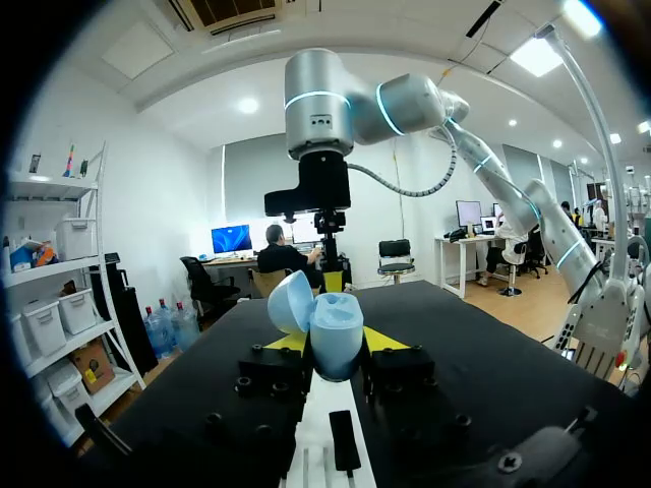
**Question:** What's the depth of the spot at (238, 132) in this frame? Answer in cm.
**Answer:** 250.3 centimeters

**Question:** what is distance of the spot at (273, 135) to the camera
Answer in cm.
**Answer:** 283.9 centimeters

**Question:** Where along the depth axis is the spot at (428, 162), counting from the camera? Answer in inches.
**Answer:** 104.8 inches

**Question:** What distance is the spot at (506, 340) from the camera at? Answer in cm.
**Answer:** 26.6 centimeters

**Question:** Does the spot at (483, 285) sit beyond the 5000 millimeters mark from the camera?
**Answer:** no

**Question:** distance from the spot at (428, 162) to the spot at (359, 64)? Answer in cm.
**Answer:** 170.1 centimeters

